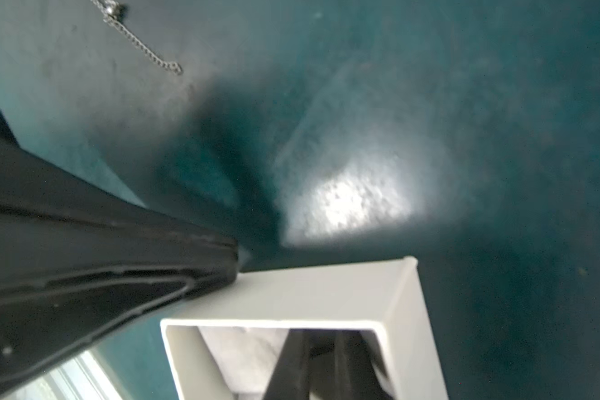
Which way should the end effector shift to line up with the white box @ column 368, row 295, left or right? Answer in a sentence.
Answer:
Aligning the TCP with the white box @ column 368, row 295 requires a shift to the right.
